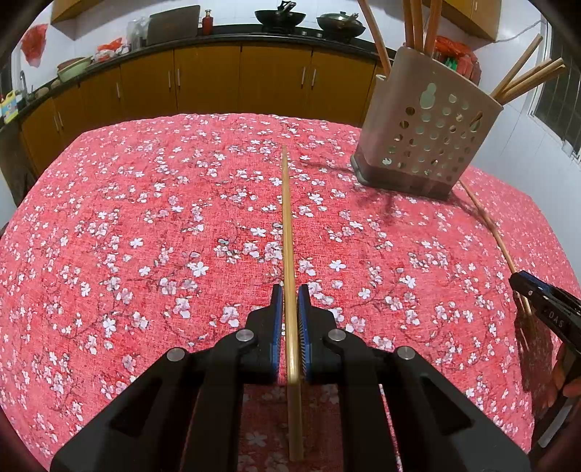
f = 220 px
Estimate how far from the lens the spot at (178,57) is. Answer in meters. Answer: 0.808
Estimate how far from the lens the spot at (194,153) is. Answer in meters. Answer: 0.216
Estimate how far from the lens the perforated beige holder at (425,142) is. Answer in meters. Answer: 0.172
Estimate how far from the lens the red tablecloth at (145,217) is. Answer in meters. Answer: 0.153
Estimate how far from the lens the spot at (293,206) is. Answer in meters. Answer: 0.181
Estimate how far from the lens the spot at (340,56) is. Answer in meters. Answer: 0.916
